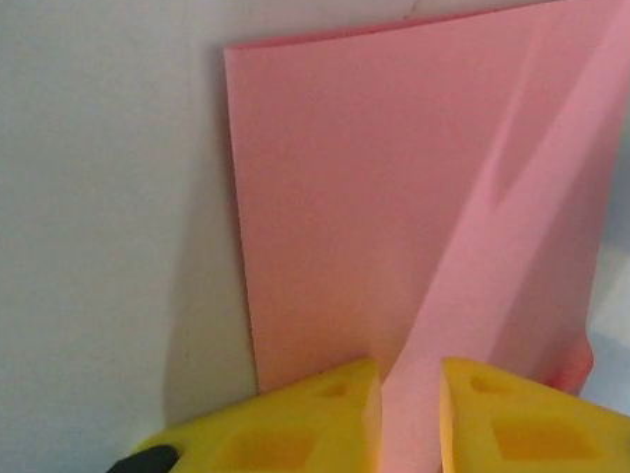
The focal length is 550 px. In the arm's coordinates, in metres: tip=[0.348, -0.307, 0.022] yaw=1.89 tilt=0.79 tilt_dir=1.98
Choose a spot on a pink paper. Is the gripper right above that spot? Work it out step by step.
Pink paper: at (424, 164)
Going straight down, the gripper lands at: (391, 376)
Gap right in the image ≈ 0.007 m
Gap up in the image ≈ 0.038 m
Image right, in the arm's axes = (cos(yaw), sin(yaw)) = (cos(1.89), sin(1.89)) = (-0.314, 0.949)
Image up, in the arm's axes = (-sin(yaw), cos(yaw)) = (-0.949, -0.314)
Move = gap right × image right + gap up × image up = 0.007 × (-0.314, 0.949) + 0.038 × (-0.949, -0.314) = (-0.038, -0.005) m
New position = tip + move = (0.348, -0.307) + (-0.038, -0.005) = (0.310, -0.312) m
Distance to move = √((-0.038)² + (-0.005)²) = 0.038 m
Lined up (within 0.02 m)? 0.038 ≥ 0.02, so no
